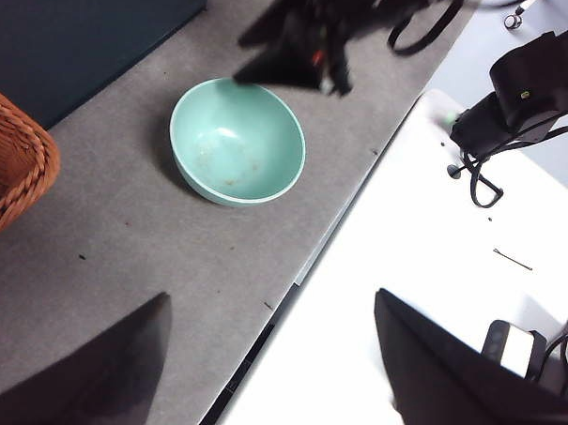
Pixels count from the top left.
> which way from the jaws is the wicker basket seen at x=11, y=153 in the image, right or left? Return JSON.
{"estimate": "left"}
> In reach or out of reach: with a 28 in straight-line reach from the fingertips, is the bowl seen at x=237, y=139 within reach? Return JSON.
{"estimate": true}
